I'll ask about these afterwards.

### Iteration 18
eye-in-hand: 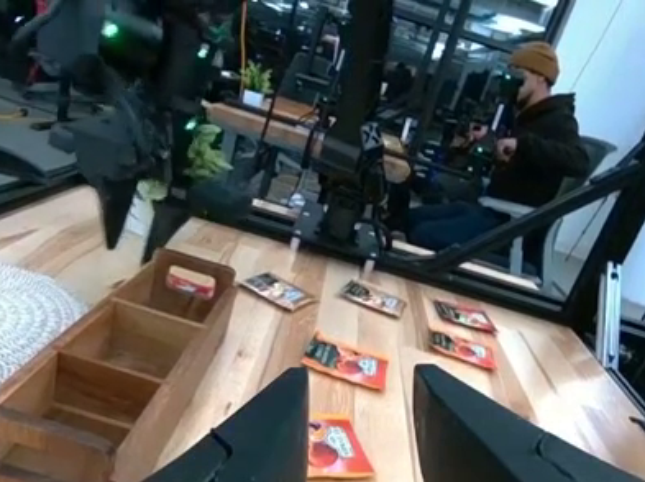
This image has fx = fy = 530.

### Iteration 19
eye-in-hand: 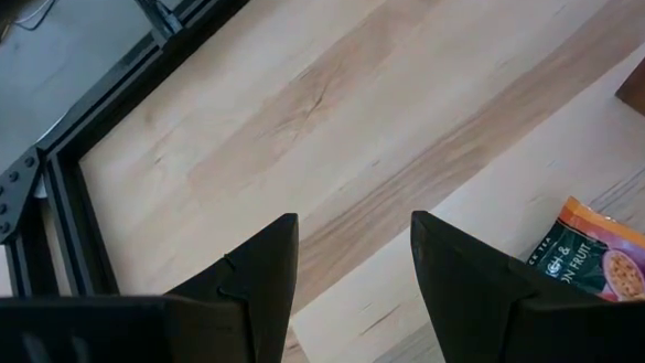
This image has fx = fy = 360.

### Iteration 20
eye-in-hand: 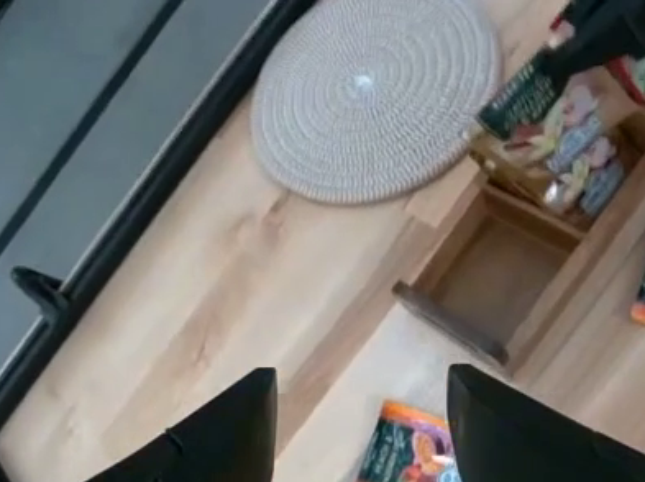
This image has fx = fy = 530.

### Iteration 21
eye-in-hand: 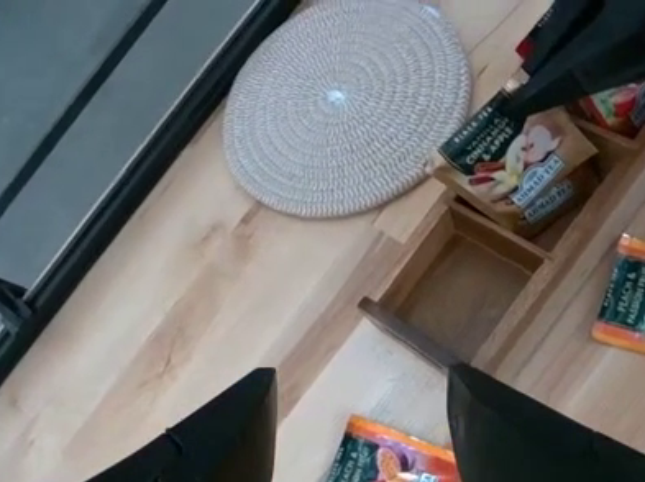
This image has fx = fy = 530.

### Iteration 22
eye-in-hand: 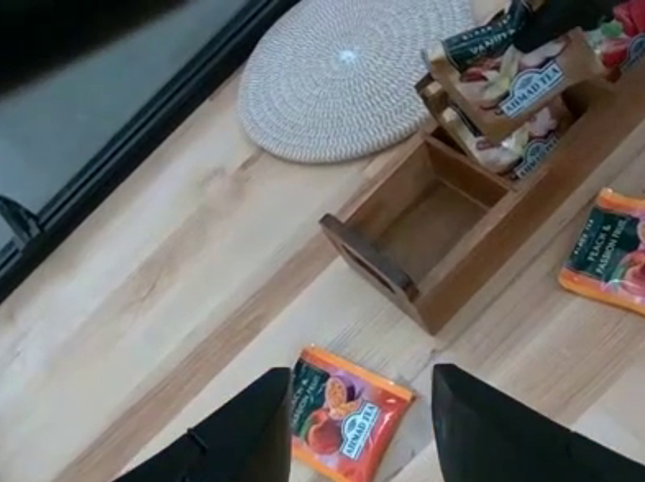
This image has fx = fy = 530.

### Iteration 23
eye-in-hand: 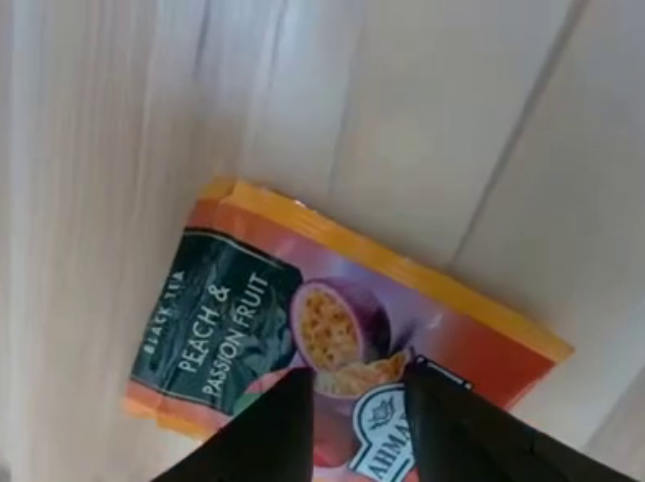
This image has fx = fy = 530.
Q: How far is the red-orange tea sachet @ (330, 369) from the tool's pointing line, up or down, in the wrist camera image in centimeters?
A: 0.9 up
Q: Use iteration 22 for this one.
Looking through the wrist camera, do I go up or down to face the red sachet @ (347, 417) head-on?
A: down
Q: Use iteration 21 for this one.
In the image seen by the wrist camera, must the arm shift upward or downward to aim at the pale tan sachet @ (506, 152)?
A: up
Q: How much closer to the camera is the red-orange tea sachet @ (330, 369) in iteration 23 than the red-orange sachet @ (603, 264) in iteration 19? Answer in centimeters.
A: 5.4
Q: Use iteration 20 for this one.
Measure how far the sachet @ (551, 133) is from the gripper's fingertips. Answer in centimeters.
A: 23.3
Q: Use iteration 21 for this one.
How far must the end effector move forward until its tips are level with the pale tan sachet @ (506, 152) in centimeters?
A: 20.0
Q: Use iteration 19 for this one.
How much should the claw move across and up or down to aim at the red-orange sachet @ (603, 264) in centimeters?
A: 11.2 to the right, then 3.7 down
